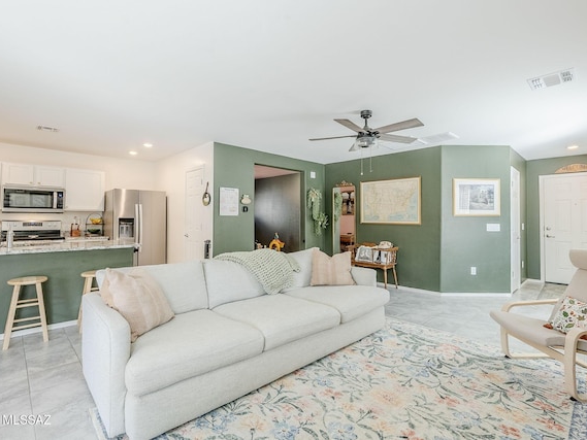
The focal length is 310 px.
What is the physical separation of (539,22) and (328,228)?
4.95 m

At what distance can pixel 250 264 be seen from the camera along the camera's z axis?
10.1ft

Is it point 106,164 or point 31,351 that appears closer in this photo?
point 31,351

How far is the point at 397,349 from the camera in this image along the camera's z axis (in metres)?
2.88

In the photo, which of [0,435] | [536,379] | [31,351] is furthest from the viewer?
[31,351]

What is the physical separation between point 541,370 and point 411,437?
1.52 metres

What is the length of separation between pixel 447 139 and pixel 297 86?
2.87 m

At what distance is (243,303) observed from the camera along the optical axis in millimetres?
2742

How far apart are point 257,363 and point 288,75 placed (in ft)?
7.45

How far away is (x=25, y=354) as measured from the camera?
8.92 ft

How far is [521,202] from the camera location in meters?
5.86

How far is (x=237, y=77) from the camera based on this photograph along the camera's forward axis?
2.63 meters

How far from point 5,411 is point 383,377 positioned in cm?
256

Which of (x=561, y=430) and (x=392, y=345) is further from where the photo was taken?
(x=392, y=345)

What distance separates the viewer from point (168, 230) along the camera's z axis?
19.0 ft

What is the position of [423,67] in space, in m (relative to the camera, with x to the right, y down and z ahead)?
(1.04, -1.22, 2.46)

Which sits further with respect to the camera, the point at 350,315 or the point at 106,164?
the point at 106,164

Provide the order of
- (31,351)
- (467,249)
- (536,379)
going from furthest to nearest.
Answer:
(467,249) > (31,351) > (536,379)

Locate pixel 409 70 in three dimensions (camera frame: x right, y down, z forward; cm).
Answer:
(94, -122, 251)

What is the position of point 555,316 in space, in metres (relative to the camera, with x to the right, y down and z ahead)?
(2.10, 0.78, 2.48)

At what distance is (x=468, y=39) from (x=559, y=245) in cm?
568

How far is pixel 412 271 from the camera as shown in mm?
5343

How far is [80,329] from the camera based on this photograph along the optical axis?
318 centimetres
